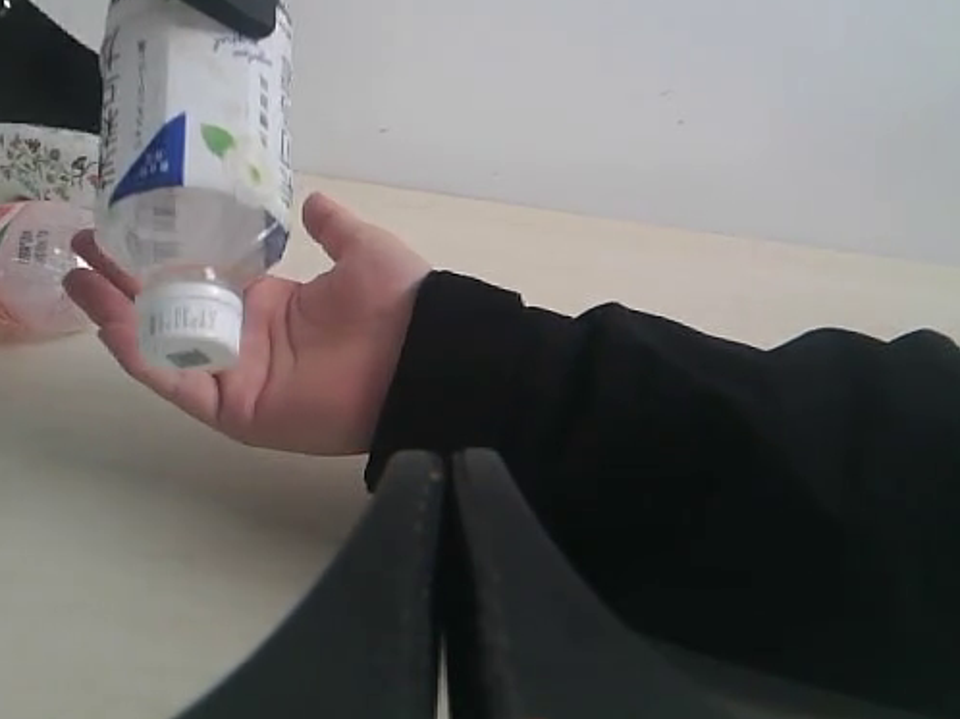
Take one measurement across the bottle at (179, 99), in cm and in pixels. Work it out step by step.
True size ≈ 4.8 cm
Endpoints: (105, 98), (288, 102)
Size in the image = √((288 - 105)² + (102 - 98)²) = 183 px
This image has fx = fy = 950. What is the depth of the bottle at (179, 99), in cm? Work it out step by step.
Depth = focal length · true size / size in the image = 950 · 4.8 / 183 = 24.9 cm
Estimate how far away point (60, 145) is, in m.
0.58
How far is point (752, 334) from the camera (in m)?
0.57
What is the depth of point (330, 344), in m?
0.33
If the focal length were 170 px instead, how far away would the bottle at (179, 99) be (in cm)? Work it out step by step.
Depth = focal length · true size / size in the image = 170 · 4.8 / 183 = 4.5 cm
